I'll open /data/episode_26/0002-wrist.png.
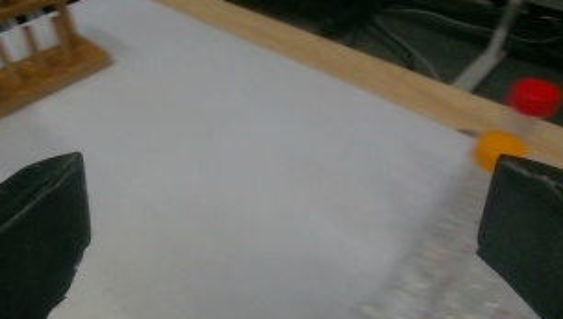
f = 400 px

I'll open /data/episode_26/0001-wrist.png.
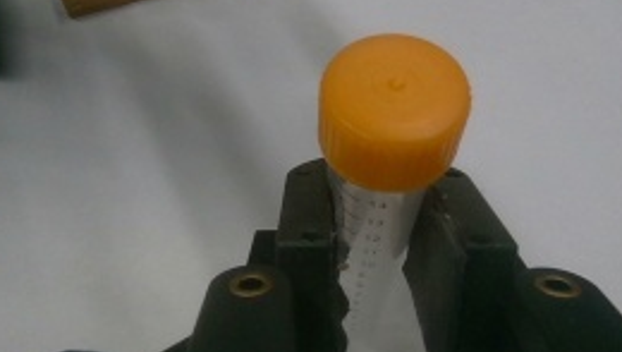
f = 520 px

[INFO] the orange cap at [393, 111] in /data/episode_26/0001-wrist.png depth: 5.6 cm
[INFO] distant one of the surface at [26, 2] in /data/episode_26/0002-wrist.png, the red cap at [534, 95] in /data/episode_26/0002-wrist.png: the surface at [26, 2] in /data/episode_26/0002-wrist.png
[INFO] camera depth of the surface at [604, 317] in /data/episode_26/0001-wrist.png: 6.3 cm
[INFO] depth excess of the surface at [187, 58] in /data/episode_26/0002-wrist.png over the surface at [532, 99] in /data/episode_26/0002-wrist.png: 24.8 cm
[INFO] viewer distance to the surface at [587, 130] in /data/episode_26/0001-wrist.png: 25.5 cm
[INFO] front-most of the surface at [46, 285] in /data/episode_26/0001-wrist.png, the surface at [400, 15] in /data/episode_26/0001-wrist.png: the surface at [46, 285] in /data/episode_26/0001-wrist.png
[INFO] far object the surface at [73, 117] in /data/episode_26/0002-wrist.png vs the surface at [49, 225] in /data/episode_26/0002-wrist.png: the surface at [73, 117] in /data/episode_26/0002-wrist.png
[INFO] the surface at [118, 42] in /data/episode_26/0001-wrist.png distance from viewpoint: 29.0 cm
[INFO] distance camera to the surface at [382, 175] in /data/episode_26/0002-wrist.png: 34.6 cm
